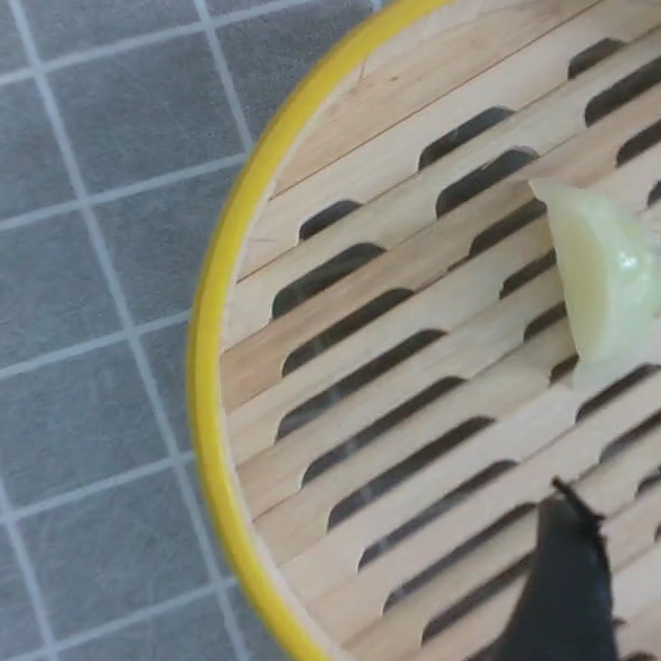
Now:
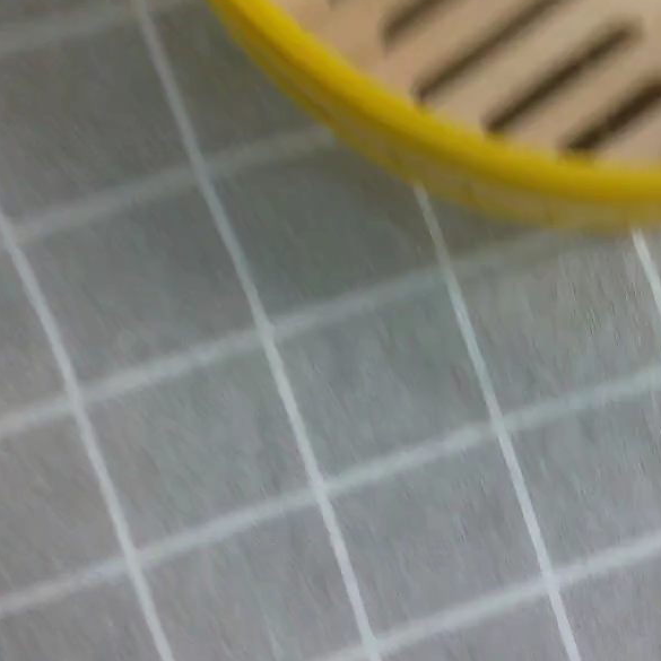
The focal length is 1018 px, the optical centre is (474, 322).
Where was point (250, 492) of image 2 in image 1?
out of view
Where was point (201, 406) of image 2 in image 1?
out of view
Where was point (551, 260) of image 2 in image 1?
out of view
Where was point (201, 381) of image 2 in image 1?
out of view
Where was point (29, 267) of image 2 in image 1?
out of view
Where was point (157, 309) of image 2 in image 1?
out of view
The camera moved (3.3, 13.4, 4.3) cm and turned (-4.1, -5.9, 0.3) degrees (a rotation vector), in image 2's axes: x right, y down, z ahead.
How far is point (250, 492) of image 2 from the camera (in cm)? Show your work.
Match in image 1: out of view, so can't triangulate
Estimated depth ~ 25.6 cm
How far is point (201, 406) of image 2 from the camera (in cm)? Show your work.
Match in image 1: out of view, so can't triangulate
Estimated depth ~ 25.3 cm
